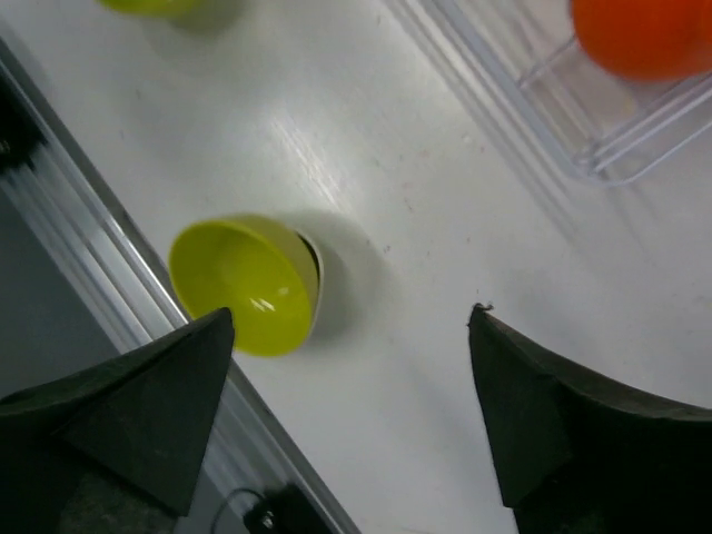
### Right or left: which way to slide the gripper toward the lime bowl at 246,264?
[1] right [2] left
2

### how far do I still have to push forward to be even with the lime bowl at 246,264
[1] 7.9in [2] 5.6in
2

